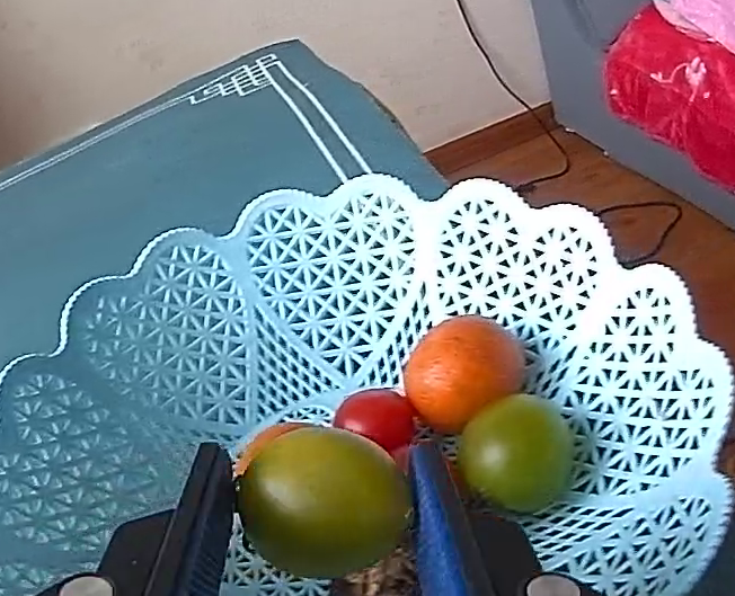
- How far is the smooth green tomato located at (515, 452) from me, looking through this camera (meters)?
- About 0.183 meters from the camera.
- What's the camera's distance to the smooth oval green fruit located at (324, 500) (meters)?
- I'd estimate 0.107 meters.
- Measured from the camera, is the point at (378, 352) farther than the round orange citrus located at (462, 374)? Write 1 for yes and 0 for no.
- 1
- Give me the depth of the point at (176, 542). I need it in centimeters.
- Around 8.8 centimeters.
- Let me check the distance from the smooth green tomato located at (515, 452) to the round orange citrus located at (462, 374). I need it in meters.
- 0.031 meters
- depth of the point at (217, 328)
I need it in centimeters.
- 25.7 centimeters.
